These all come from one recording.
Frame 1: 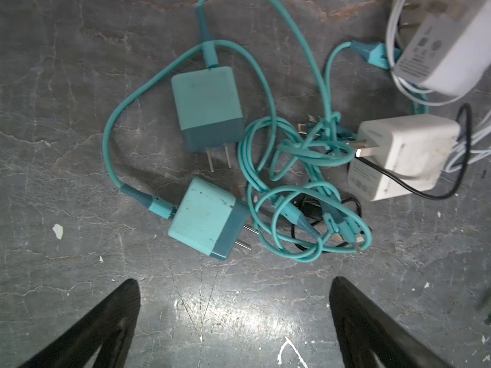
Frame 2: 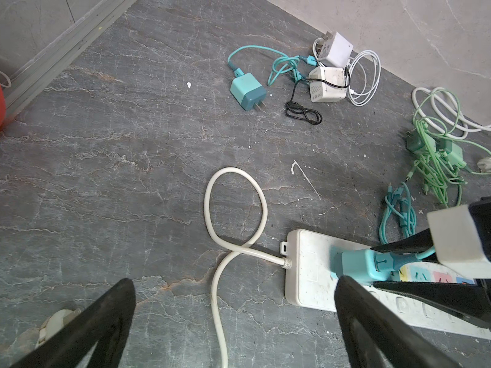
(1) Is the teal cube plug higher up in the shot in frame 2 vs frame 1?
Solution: yes
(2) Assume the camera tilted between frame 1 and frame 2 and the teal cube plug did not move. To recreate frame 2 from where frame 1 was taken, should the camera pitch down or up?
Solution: down
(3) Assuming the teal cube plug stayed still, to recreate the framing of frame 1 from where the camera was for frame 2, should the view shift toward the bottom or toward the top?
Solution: toward the top
